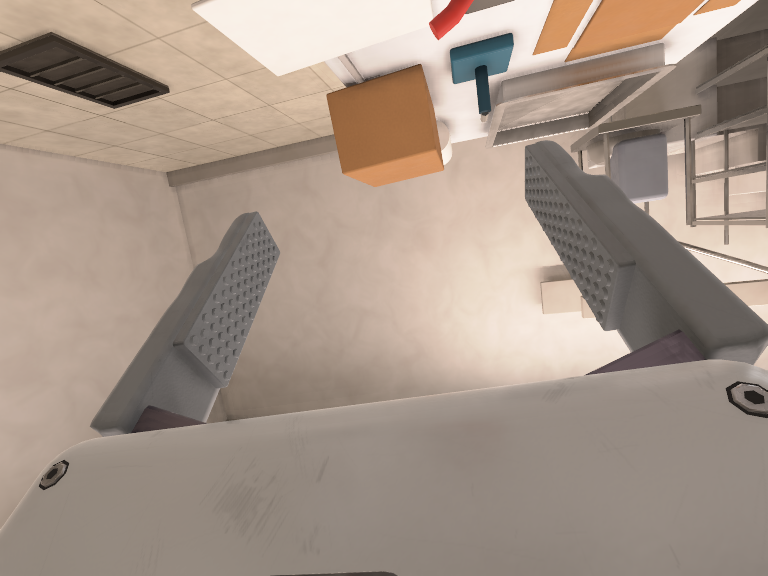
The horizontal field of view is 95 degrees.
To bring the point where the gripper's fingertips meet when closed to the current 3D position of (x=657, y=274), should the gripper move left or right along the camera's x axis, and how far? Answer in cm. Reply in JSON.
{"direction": "right", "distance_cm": 5.1}

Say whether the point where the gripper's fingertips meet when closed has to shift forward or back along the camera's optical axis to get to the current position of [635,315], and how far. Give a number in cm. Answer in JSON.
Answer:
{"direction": "back", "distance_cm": 6.5}

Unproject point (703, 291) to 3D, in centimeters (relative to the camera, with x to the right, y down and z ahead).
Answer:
(5.7, 0.1, 6.3)

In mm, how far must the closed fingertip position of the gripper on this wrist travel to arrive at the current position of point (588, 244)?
77

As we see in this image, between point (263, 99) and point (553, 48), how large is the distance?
2.616 m

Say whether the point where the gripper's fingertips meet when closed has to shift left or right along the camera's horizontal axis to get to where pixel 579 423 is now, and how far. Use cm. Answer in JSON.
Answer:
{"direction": "right", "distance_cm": 2.1}

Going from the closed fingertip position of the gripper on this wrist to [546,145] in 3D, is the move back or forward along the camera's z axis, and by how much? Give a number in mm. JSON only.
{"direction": "back", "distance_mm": 22}

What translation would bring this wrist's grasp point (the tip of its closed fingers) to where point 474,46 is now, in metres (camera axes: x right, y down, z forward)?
(0.173, -0.435, 0.543)

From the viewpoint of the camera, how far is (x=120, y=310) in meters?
3.736

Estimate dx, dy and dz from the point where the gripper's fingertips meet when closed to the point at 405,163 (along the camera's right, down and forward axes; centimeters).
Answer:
(4.9, -26.0, 69.2)

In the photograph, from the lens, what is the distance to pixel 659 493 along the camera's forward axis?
0.113 ft

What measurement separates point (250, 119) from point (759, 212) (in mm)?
3851

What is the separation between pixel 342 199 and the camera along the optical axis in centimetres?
415.6

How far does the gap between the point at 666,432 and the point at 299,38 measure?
2.260 ft

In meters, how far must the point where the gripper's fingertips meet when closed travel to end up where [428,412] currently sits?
0.108

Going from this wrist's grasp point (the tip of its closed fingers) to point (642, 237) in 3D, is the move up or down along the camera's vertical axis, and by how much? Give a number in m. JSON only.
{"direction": "down", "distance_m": 0.022}

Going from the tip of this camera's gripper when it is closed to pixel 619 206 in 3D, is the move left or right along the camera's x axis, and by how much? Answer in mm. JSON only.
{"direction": "right", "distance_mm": 56}

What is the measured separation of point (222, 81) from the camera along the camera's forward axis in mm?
2421

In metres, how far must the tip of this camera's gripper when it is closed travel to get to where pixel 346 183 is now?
4.165

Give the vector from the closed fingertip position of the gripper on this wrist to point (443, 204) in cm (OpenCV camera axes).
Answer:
(65.6, -88.9, 376.8)
